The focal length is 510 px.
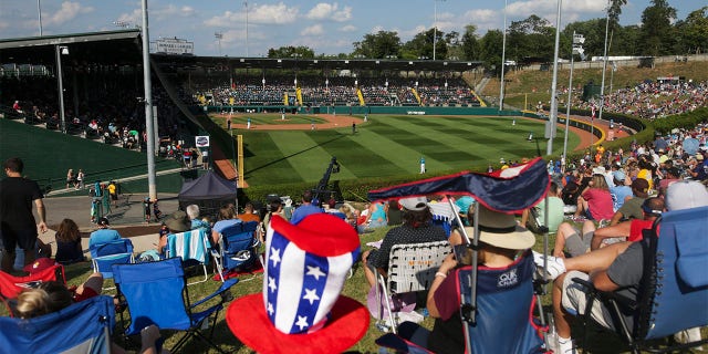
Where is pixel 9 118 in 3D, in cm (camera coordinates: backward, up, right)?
(-2341, 265, -1573)

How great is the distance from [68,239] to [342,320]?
8615 mm

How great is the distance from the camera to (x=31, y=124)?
2406cm

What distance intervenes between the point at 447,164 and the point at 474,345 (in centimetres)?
2922

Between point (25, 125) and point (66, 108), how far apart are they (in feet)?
20.4

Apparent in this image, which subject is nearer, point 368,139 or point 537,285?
point 537,285

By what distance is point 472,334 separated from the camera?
3.39 meters

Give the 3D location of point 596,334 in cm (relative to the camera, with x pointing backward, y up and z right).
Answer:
(-505, -155, 239)

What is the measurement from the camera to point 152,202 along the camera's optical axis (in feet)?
62.0

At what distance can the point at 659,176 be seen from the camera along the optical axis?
575 inches

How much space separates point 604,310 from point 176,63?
5365 cm

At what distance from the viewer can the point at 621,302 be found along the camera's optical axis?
388cm

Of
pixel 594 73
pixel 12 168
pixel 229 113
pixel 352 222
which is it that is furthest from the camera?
pixel 594 73

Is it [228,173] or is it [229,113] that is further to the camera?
[229,113]

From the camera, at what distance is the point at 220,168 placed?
2998 centimetres

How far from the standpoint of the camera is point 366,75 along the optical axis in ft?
252

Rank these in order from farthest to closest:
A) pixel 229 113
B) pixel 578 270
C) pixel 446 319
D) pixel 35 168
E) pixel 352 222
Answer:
pixel 229 113 → pixel 35 168 → pixel 352 222 → pixel 578 270 → pixel 446 319

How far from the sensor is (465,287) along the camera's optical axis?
3369 mm

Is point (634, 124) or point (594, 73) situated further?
point (594, 73)

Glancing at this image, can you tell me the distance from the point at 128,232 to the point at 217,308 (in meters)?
12.9

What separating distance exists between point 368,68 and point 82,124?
5167 cm

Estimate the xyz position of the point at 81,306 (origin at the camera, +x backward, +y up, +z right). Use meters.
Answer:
(-3.57, -0.91, -1.90)

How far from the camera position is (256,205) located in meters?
17.7
